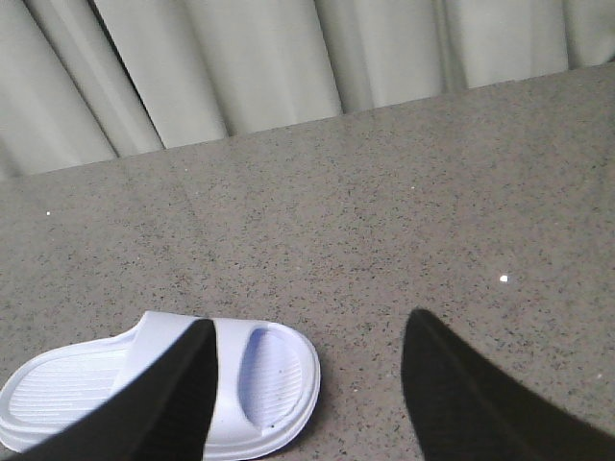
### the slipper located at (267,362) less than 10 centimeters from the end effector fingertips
no

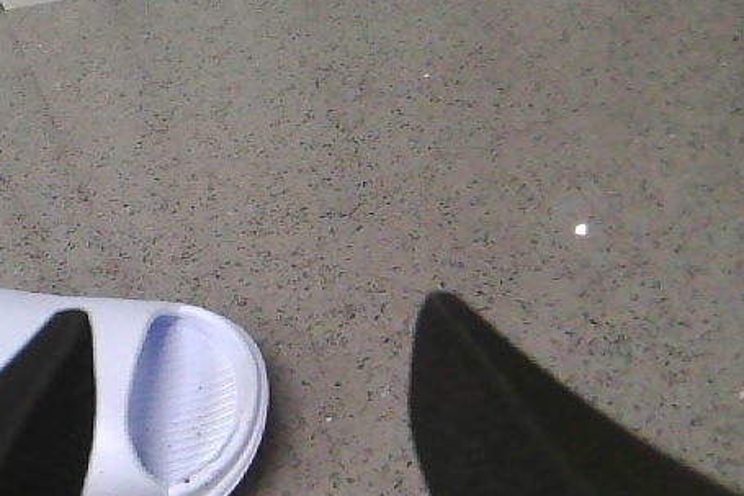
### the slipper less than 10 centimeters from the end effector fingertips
no

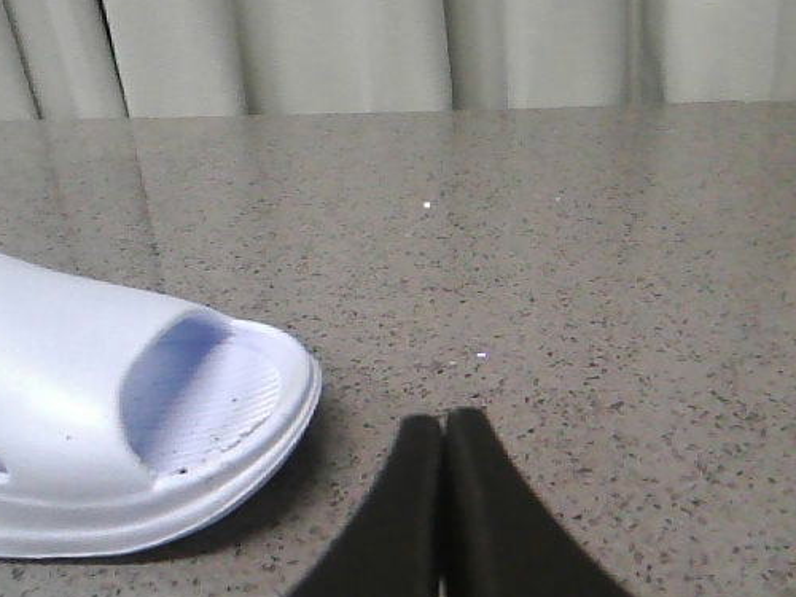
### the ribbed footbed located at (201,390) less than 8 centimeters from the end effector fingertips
no

